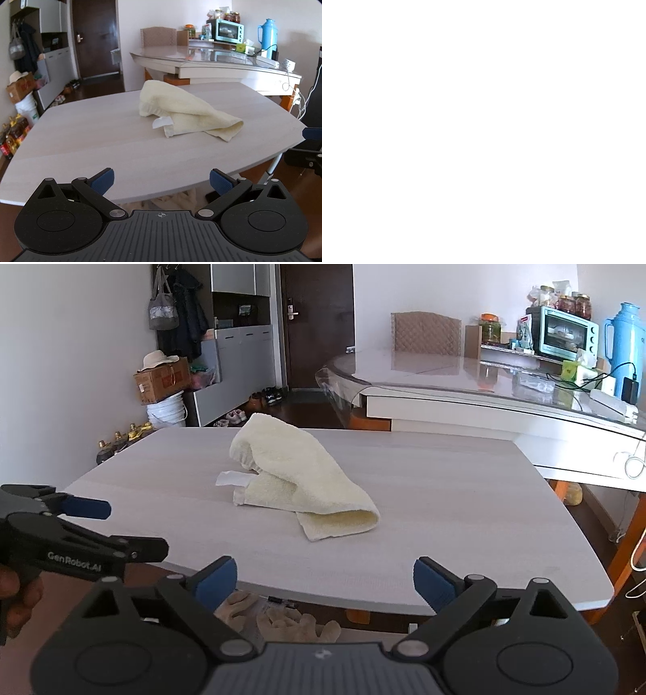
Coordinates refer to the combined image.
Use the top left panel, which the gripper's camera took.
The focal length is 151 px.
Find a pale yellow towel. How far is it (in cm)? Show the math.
Pixel: (181, 109)
Opposite edges: (139, 95), (229, 141)
Size in the image = √((229 - 139)² + (141 - 95)²) = 101 px
Real size ≈ 20.5 cm
Distance = focal length · real size / size in the image = 151 · 20.5 / 101 = 30.6 cm
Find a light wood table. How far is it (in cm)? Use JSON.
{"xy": [100, 141], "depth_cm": 28.1}
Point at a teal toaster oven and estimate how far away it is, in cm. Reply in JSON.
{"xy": [229, 33], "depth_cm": 151.3}
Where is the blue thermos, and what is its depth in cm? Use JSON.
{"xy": [268, 35], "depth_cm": 70.9}
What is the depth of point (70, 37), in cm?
236.6
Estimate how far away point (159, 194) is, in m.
0.191
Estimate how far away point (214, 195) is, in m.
0.490
